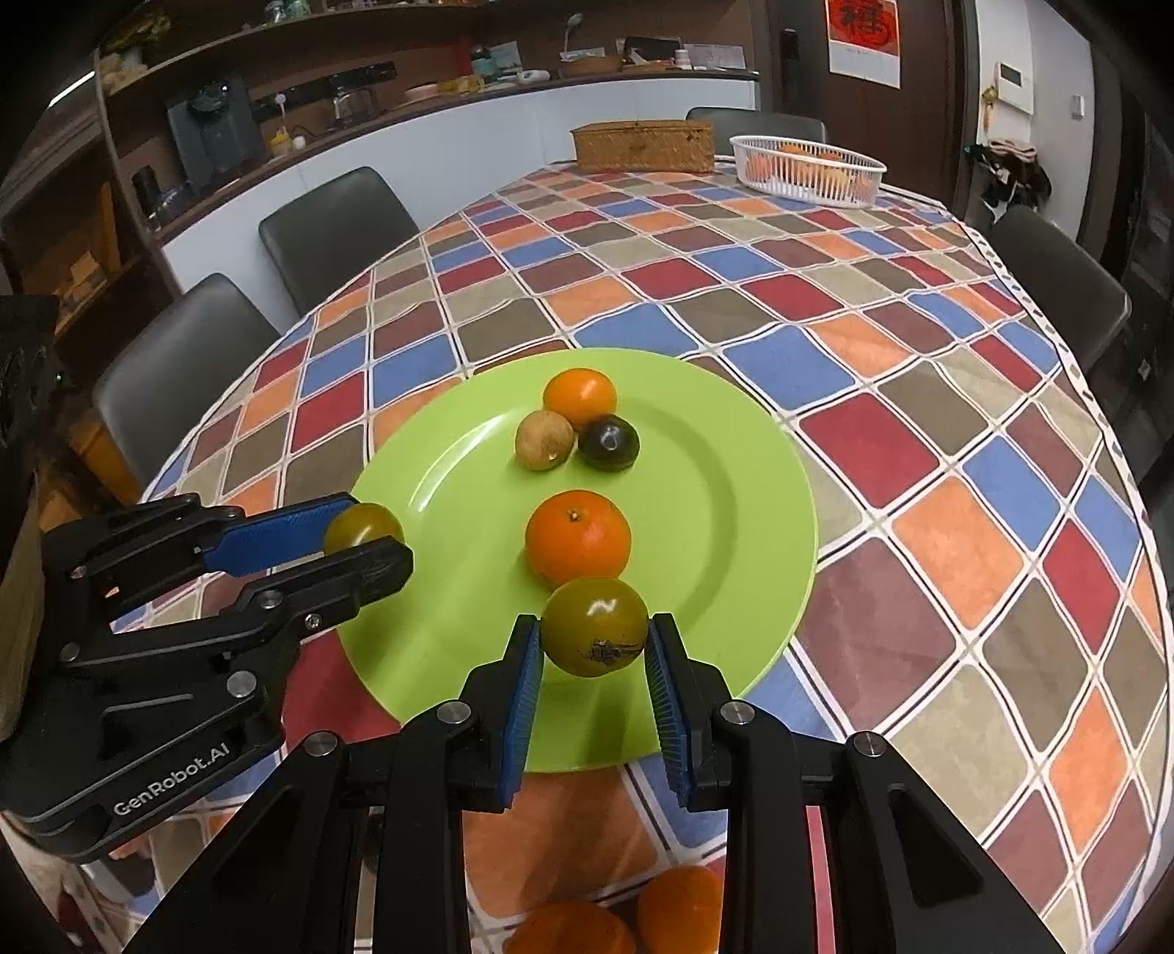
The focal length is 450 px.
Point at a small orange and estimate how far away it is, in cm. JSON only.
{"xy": [580, 395], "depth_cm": 21.6}
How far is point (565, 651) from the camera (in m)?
0.11
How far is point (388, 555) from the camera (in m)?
0.12
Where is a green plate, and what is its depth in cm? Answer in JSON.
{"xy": [715, 498], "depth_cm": 19.5}
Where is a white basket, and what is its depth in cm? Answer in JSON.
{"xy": [821, 173], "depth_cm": 46.9}
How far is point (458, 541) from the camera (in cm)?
20.2
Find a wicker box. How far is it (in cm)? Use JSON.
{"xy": [654, 144], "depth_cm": 60.1}
